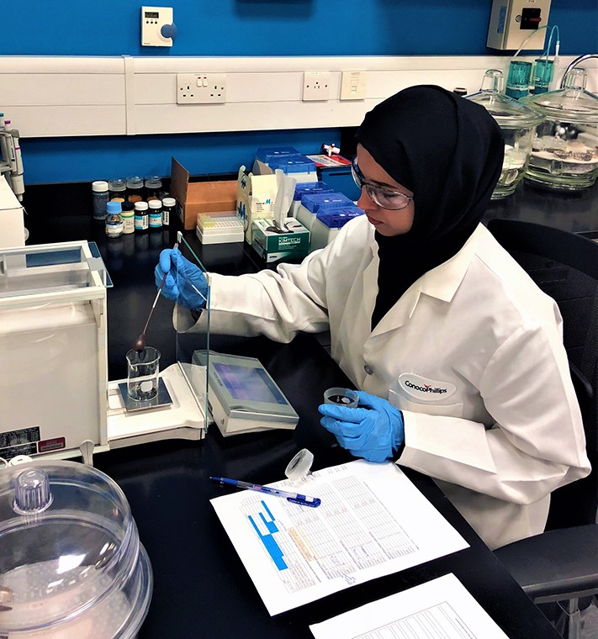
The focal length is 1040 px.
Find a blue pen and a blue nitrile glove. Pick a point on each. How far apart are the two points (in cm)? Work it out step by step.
Blue pen: pixel (270, 491), depth ≈ 139.4 cm
Blue nitrile glove: pixel (365, 427), depth ≈ 144.6 cm
Gap across the image ≈ 15.3 cm
Depth gap = 144.6 - 139.4 = 5.2 cm
Total distance = √(gap across the image² + depth gap²) = √(15.3² + 5.2²) = 16.2 cm
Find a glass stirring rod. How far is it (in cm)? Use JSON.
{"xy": [142, 336], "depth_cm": 160.8}
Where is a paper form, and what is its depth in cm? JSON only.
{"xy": [335, 533], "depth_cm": 134.8}
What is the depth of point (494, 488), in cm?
148.3
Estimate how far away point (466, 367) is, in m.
1.55
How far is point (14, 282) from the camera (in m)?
1.35
